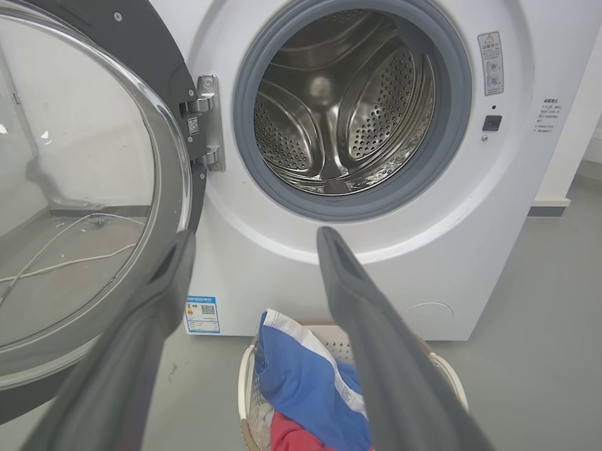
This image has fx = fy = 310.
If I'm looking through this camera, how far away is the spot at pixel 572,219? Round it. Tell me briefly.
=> About 122 centimetres from the camera.
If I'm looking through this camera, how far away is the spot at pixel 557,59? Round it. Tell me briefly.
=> About 41 centimetres from the camera.
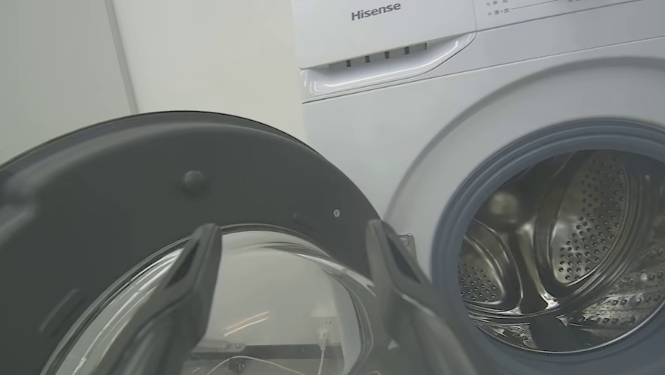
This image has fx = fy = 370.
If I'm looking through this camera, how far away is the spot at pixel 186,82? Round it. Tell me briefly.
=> About 117 centimetres from the camera.
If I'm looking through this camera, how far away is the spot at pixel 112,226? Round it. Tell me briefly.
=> About 21 centimetres from the camera.
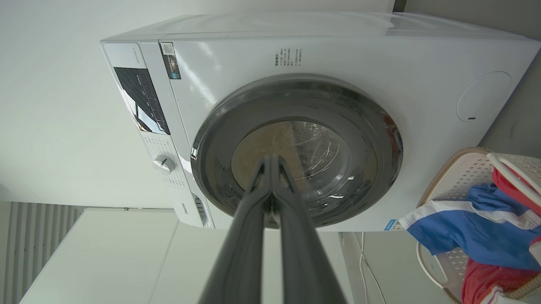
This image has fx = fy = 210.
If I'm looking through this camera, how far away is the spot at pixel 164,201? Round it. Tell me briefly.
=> About 157 centimetres from the camera.
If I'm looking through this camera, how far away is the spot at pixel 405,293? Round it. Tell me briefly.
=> About 82 centimetres from the camera.
